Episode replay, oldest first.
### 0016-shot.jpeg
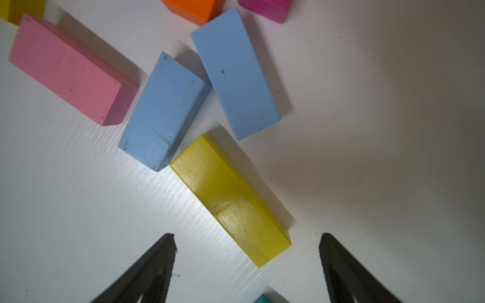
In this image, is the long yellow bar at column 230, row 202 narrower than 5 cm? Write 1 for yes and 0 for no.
1
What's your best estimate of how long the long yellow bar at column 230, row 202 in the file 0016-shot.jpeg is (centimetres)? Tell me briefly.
Probably 9.0 cm.
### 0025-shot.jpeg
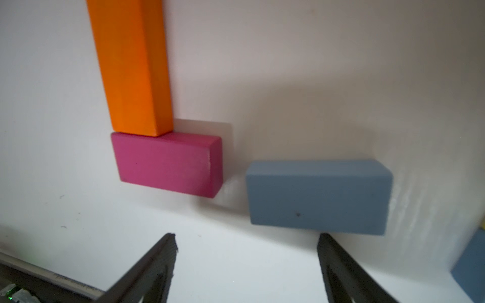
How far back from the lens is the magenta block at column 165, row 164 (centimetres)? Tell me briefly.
It's 9.2 cm away.
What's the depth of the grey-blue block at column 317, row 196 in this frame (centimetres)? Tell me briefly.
7.6 cm from the camera.
